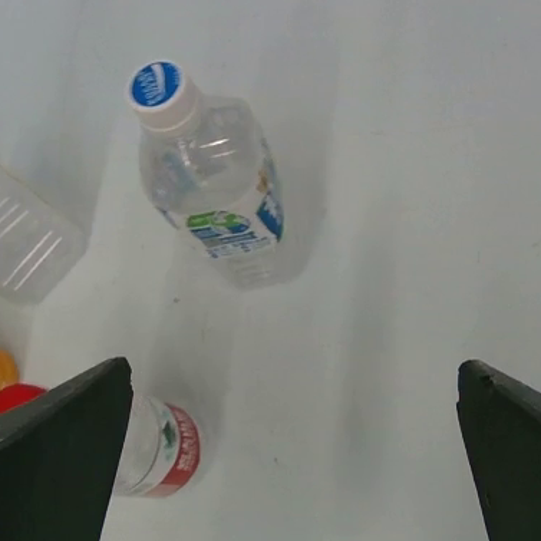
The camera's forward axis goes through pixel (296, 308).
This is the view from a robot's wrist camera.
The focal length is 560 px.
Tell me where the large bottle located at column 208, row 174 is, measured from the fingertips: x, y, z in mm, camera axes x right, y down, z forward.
-43, -85, 135
